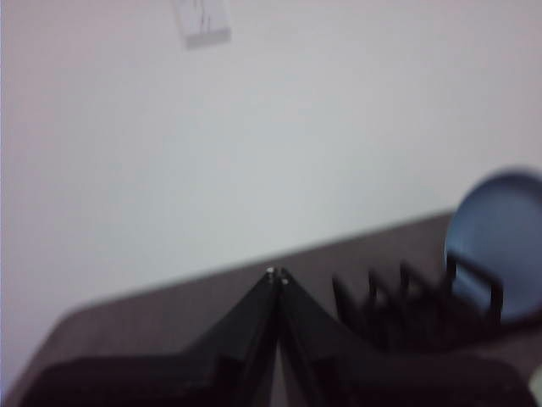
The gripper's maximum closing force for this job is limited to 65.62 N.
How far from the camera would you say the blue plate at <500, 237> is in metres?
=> about 0.514 metres
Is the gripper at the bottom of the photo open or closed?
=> The gripper appears to be closed, as its two fingers meet at the tips.
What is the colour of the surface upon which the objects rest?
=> The objects rest on a dark surface.
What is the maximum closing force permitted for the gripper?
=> 65.62 N
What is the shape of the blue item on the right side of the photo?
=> The blue item is round.
